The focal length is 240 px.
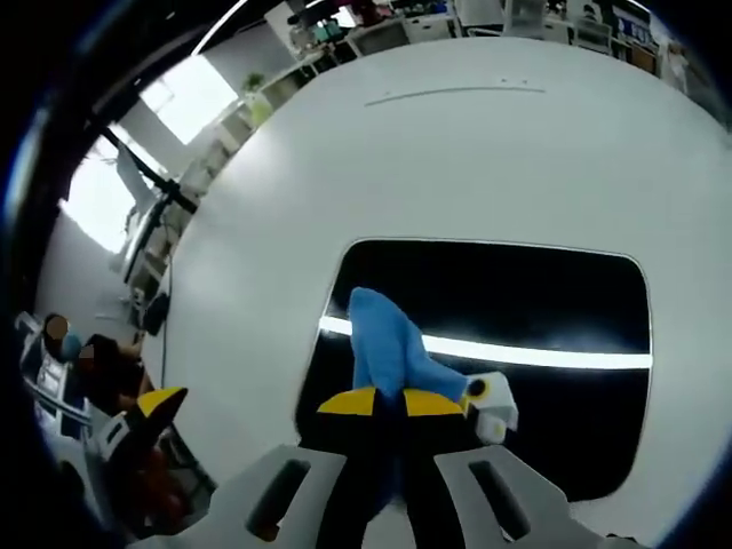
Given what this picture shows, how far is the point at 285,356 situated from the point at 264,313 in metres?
0.05

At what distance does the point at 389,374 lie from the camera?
10.9 centimetres

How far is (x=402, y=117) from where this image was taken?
0.27 meters

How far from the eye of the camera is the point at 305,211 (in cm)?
24.9

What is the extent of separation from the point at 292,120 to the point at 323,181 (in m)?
0.37

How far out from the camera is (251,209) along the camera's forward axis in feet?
1.02

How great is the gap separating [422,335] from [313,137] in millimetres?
368

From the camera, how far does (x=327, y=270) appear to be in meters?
0.20

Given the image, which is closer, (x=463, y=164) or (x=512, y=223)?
(x=512, y=223)

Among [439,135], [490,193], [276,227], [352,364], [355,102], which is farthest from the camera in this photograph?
[355,102]

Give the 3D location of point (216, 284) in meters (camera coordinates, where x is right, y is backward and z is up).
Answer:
(-0.215, -0.269, -0.005)

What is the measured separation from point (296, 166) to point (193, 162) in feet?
15.32

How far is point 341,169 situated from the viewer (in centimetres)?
26.0

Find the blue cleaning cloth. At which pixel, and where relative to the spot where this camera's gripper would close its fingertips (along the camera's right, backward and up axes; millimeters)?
[386, 343], offset (-8, 10, 24)

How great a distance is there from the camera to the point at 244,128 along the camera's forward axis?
3.23 m

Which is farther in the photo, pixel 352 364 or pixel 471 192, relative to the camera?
pixel 471 192

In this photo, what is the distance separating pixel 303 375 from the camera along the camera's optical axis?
0.16 meters

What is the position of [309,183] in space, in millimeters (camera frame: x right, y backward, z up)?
(-86, -274, 120)
